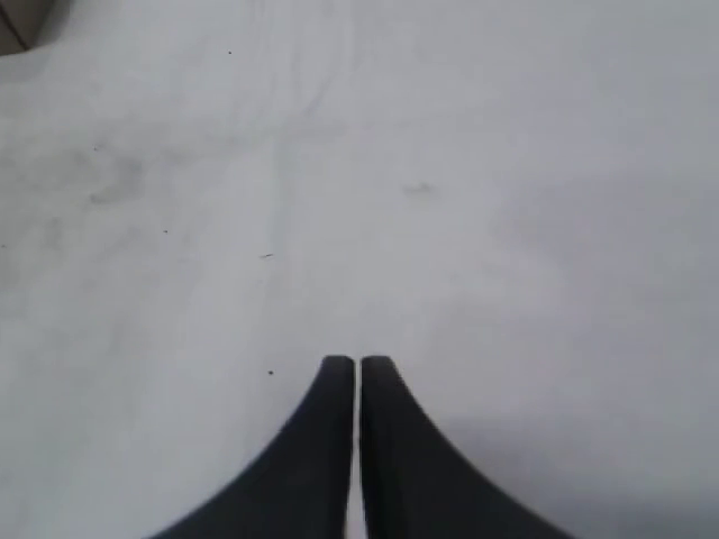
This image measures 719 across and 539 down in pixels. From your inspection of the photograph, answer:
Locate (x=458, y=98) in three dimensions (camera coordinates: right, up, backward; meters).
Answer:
(0.045, 0.068, -0.255)

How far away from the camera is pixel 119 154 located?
267 mm

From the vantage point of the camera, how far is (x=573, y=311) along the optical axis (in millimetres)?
189

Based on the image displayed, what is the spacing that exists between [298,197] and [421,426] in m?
0.160

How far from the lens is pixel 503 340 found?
0.187 meters

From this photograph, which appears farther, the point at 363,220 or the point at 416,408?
the point at 363,220

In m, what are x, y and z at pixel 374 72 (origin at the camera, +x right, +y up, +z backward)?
(0.007, 0.086, -0.273)

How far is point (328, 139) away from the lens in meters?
0.252

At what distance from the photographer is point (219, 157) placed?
0.840ft

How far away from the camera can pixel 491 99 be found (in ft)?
0.824

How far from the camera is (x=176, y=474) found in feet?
0.584

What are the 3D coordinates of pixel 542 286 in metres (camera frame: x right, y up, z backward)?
(0.064, -0.015, -0.196)

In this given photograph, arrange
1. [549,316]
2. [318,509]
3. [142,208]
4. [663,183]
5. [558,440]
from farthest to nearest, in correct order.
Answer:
[142,208], [663,183], [549,316], [558,440], [318,509]

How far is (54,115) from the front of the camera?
29.1 cm

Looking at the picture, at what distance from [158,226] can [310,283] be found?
0.077 meters

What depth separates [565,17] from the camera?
0.903 ft

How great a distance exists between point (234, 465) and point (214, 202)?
4.43 inches

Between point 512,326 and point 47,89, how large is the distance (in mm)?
276

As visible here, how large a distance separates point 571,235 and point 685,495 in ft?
0.298

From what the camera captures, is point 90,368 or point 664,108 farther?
point 664,108

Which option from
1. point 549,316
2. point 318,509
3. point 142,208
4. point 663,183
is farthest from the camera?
point 142,208

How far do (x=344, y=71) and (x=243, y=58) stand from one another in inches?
2.29

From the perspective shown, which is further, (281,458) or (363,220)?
(363,220)
